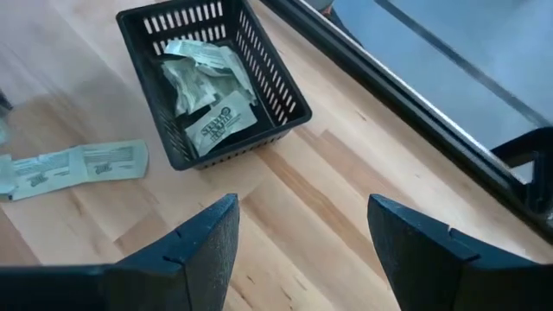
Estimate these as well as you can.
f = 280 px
- Between pixel (141, 194) and pixel (54, 53), how much farther out is the latter?
- 4.1 centimeters
- Pixel (530, 73) and pixel (93, 186): which one is nearer to the camera?
- pixel (93, 186)
- Is it the basket near (216, 82) or pixel (513, 74) that's farther from the camera?
- pixel (513, 74)
- From the camera, how far is pixel (365, 223)?
- 25.0 centimeters
- Guess how far pixel (59, 230) is from the lens.
- 21.7 centimeters
- How far is pixel (93, 186) located from the basket near (216, 82)?
- 13.7 centimeters
- Work out how far pixel (54, 53) is from pixel (530, 73).
- 220.2 centimeters
- If you measured straight from pixel (59, 230) to pixel (513, 74) with a ruler, what would you get?
- 213.5 centimeters
